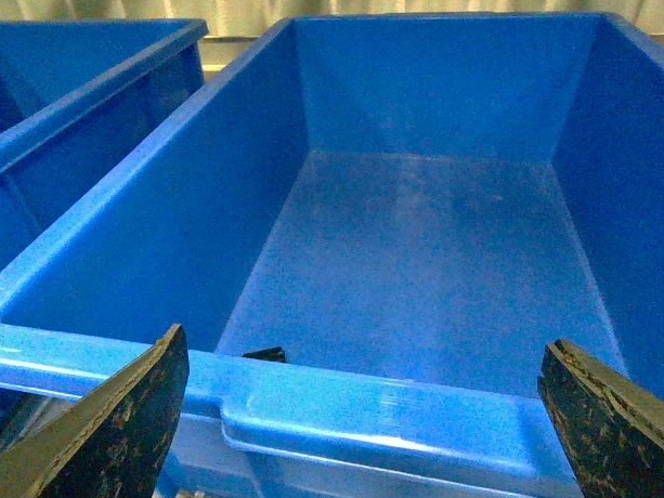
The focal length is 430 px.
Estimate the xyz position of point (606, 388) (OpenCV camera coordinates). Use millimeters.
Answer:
(50, 25, 78)

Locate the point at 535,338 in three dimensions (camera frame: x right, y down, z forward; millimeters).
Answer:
(160, 71, 339)

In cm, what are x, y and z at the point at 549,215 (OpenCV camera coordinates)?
(23.5, -3.6, 46.6)

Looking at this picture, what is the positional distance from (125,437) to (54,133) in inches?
12.01

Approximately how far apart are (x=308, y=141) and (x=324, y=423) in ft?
1.66

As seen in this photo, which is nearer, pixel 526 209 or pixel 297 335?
pixel 297 335

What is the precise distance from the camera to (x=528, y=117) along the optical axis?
1.685 feet

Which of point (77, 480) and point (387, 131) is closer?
point (77, 480)

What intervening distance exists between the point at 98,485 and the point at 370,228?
407mm

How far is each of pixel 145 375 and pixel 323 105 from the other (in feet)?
1.70

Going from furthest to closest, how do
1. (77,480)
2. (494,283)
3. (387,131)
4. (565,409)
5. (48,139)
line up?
1. (387,131)
2. (494,283)
3. (48,139)
4. (565,409)
5. (77,480)

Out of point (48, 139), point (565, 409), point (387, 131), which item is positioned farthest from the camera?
point (387, 131)

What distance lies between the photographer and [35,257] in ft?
0.57

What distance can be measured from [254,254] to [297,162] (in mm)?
176

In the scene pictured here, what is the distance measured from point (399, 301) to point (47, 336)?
0.28m

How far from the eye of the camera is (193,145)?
0.950 feet

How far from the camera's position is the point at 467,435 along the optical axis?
0.11m

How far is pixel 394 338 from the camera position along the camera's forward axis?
34.6 cm

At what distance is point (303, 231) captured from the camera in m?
0.46

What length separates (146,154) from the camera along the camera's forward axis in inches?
9.66

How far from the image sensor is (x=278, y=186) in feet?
1.59

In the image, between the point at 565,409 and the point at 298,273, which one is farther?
the point at 298,273

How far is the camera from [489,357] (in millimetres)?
328
